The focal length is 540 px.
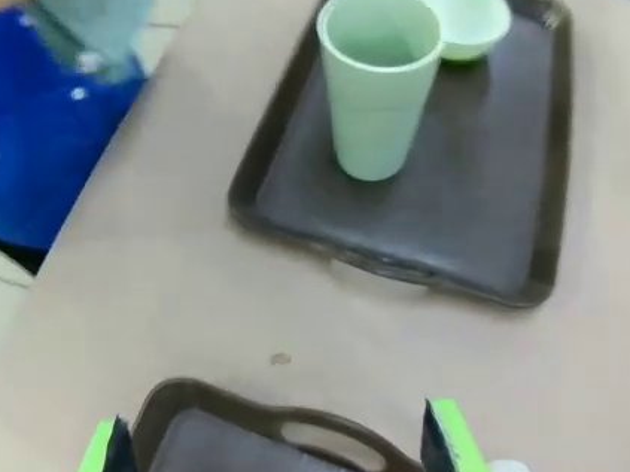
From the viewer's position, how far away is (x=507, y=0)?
579mm

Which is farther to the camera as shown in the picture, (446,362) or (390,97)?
(446,362)

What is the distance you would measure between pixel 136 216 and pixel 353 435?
0.274 m

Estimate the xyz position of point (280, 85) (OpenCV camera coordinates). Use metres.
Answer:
(-0.031, -0.144, 0.504)

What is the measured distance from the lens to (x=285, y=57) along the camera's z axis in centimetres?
55.5

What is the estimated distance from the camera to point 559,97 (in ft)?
1.685

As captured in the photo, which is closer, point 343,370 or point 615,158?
point 343,370

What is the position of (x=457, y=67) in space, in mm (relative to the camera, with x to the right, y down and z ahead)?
(154, -176, 541)

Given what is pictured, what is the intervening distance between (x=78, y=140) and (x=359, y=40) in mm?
325

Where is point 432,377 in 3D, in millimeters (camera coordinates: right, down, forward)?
(96, 112, 416)

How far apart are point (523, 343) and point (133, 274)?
0.340 m

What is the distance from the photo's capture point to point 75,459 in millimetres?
385

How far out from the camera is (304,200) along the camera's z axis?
0.478 m

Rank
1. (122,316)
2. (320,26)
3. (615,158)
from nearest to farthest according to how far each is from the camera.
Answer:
(320,26) < (122,316) < (615,158)

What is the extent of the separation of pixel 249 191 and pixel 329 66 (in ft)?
0.501

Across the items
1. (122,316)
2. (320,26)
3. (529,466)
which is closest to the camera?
(320,26)

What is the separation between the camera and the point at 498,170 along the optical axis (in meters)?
0.489

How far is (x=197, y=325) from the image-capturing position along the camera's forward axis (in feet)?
1.424

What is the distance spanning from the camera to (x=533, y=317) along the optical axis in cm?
43.5

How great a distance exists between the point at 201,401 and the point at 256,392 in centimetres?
4.4

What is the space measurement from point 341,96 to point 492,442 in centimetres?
29.0

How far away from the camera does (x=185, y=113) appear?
0.525 meters
